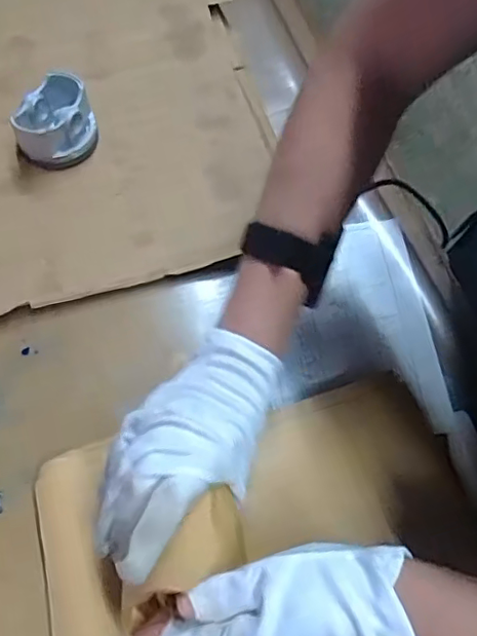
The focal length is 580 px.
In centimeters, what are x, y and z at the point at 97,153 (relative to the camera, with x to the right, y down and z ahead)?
(-14.4, -16.8, 57.7)

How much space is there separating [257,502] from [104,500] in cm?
11.6

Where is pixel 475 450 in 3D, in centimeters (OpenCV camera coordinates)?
(18.9, 10.5, 47.7)

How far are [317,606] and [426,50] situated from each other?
13.06 inches

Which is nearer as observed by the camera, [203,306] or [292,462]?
[292,462]

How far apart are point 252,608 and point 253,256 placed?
0.22 meters

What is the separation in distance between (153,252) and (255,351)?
179 mm

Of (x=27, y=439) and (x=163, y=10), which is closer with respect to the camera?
(x=27, y=439)

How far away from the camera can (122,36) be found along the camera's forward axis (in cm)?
65.4

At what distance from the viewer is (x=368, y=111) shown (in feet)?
1.26

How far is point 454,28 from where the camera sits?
0.35m

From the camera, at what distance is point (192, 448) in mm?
361

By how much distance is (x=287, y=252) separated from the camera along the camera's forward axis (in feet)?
1.29

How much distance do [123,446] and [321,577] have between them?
150 mm

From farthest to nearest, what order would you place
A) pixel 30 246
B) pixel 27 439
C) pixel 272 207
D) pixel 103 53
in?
pixel 103 53 > pixel 30 246 > pixel 27 439 > pixel 272 207

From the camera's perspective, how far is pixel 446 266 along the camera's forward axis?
558mm

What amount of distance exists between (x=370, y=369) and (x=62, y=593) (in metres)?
0.30

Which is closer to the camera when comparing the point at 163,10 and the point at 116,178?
the point at 116,178

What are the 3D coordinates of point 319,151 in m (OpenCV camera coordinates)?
(0.056, -0.116, 0.402)

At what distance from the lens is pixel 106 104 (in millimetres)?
600

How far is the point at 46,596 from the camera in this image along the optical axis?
1.379ft

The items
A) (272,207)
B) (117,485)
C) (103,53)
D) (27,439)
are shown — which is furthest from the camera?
(103,53)

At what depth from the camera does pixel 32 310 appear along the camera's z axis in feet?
1.66
